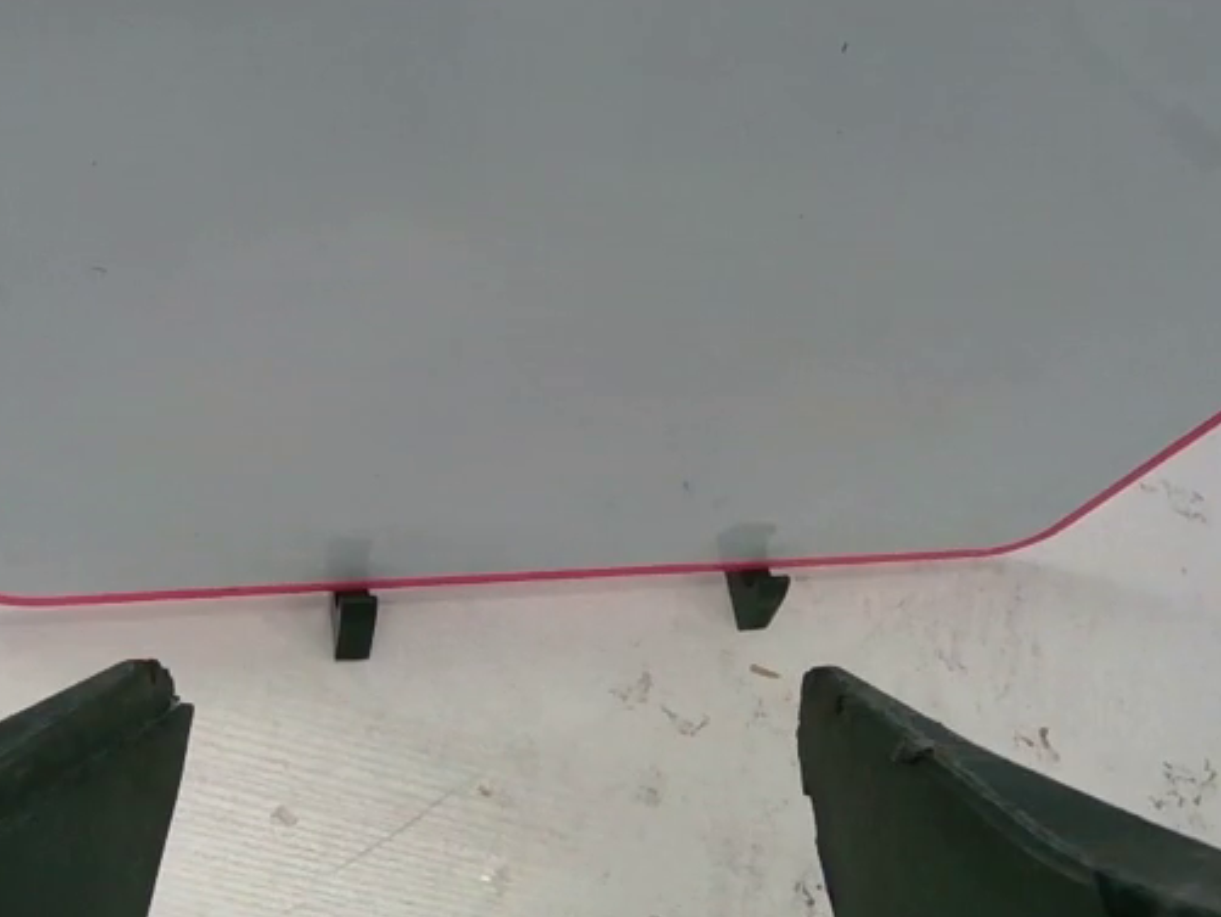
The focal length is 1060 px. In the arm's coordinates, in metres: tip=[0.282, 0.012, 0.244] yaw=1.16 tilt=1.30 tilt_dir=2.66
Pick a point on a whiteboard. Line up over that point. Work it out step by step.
Whiteboard: at (293, 278)
Spot straight below the gripper: (355, 876)
Error right in the image ≈ -0.035 m
Error up in the image ≈ 0.104 m
Image right, in the arm's axes = (cos(yaw), sin(yaw)) = (cos(1.16), sin(1.16)) = (0.399, 0.917)
Image up, in the arm's axes = (-sin(yaw), cos(yaw)) = (-0.917, 0.399)
Move = error right × image right + error up × image up = -0.035 × (0.399, 0.917) + 0.104 × (-0.917, 0.399) = (-0.109, 0.009) m
Goal = tip + move = (0.282, 0.012) + (-0.109, 0.009) = (0.173, 0.021) m
Distance to move = √((-0.109)² + 0.009²) = 0.109 m
Lined up before moving (within 0.02 m)? 0.109 ≥ 0.02, so no
